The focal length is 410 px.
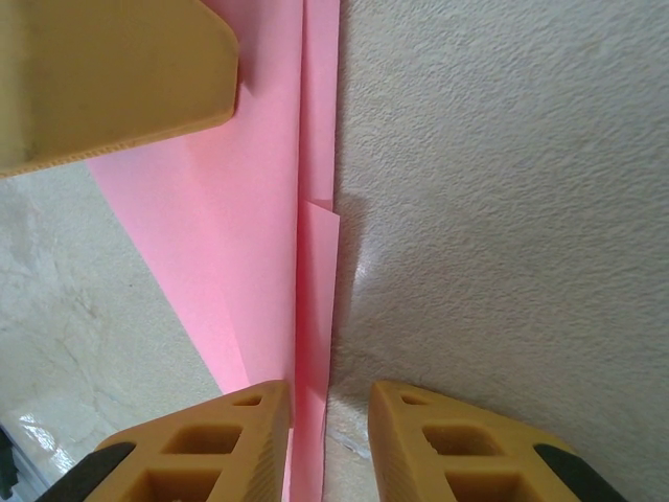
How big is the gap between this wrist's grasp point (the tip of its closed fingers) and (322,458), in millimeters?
25

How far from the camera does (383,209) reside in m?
0.078

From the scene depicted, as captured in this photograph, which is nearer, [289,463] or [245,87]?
[245,87]

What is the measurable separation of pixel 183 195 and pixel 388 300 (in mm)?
61

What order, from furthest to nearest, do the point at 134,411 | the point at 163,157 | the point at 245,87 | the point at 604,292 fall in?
the point at 134,411, the point at 163,157, the point at 245,87, the point at 604,292

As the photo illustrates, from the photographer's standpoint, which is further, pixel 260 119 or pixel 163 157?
pixel 163 157

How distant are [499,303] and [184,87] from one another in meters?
0.064

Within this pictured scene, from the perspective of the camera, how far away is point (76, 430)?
0.703 ft

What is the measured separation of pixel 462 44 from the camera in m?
0.062

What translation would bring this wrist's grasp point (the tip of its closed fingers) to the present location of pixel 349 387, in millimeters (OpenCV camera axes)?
(3, -2, 2)

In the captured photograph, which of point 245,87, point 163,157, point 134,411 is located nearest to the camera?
point 245,87

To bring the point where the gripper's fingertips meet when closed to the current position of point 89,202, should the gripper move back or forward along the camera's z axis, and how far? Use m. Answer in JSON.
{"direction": "forward", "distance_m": 0.045}

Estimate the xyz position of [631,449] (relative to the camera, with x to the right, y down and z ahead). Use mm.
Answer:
(48, 32, 65)

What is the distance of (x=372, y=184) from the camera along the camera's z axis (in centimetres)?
7.7

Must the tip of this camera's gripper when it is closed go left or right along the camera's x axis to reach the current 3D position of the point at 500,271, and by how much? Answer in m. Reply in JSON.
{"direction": "right", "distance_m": 0.027}

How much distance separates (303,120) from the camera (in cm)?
8.0

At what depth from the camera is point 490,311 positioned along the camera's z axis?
0.071m

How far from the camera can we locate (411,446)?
64mm

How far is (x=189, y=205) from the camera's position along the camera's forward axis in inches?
4.24

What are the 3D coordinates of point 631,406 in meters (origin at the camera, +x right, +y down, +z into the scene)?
(0.046, 0.024, 0.063)

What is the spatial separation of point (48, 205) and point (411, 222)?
0.487 feet

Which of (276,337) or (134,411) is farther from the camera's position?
(134,411)

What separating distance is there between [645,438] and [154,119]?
0.091m

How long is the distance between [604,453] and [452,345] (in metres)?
0.029

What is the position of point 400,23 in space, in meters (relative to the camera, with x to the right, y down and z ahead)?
(0.011, -0.036, 0.066)

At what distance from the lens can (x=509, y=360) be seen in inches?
2.83

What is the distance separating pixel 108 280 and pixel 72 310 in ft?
0.135
